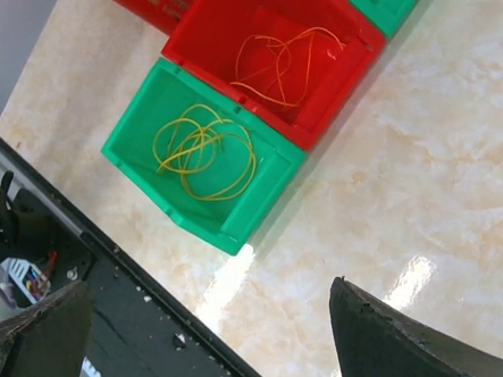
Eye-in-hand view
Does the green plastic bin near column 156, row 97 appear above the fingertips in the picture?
Yes.
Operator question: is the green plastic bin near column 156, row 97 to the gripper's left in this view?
Yes.
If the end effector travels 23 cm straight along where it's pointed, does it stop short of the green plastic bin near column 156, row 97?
Yes.
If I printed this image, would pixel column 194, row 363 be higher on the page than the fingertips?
No.
